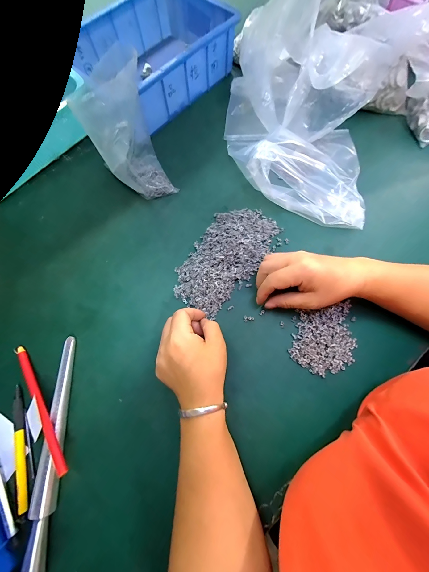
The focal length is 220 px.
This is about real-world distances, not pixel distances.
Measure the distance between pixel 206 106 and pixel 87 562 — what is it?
68.9cm

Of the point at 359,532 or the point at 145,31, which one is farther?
the point at 145,31

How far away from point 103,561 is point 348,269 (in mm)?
413

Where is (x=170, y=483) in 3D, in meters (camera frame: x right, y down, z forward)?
(-0.051, 0.228, 0.257)

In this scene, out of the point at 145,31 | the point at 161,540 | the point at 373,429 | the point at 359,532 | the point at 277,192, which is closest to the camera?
the point at 359,532

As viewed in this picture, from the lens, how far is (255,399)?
0.279 m

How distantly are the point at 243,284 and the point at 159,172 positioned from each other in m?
0.241

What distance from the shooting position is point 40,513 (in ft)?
0.740

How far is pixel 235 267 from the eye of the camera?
32.1cm

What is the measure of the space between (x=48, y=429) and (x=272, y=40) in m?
0.691

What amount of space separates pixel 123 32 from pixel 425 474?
29.89 inches

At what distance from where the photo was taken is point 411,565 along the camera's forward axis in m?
0.119

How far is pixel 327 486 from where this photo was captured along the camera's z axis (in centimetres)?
17.9

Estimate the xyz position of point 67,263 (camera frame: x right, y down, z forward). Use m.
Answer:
(-0.220, -0.034, 0.333)

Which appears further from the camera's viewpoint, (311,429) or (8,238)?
(8,238)

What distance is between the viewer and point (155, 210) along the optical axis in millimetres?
367

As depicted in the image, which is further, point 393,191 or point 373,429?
point 393,191

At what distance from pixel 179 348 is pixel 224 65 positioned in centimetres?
54.8

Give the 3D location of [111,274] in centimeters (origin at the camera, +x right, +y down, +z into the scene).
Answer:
(-15.2, -1.7, 33.0)

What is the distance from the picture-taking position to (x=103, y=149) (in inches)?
11.47

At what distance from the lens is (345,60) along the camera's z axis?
32.6 centimetres

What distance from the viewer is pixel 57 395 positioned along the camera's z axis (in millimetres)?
272

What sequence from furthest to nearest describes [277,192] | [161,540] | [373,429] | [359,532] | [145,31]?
[145,31] → [277,192] → [161,540] → [373,429] → [359,532]
